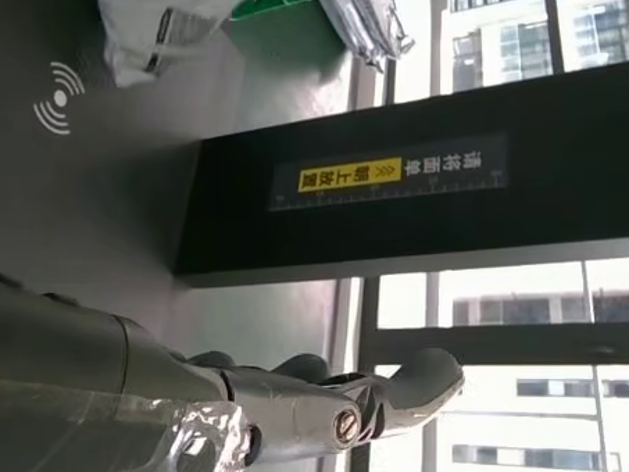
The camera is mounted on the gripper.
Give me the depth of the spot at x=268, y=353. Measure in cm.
72.2 centimetres
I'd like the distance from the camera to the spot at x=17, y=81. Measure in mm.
405 millimetres
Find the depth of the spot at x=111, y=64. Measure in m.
0.482 metres
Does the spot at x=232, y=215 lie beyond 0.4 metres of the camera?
Yes
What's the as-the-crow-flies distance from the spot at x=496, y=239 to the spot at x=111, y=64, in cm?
33.3 centimetres
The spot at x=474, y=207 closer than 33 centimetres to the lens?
No
